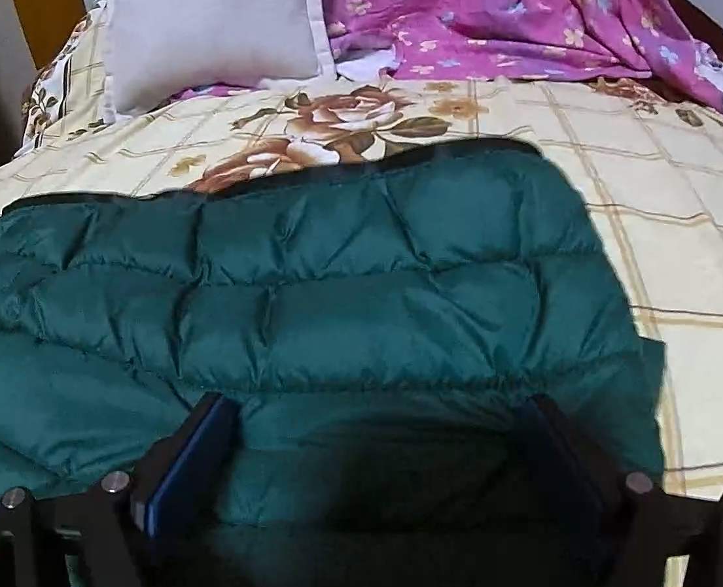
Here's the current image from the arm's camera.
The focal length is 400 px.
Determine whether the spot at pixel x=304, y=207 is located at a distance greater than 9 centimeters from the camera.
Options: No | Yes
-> Yes
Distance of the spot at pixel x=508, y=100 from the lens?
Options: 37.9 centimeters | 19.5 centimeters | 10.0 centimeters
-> 37.9 centimeters
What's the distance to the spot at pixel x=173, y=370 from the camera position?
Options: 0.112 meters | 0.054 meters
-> 0.112 meters
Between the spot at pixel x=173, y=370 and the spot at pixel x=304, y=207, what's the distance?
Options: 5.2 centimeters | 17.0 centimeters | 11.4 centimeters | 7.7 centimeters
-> 7.7 centimeters
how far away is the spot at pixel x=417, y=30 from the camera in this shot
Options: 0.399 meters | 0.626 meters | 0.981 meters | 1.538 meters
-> 0.626 meters
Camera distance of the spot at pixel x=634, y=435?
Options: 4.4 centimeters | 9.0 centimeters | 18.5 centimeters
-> 9.0 centimeters
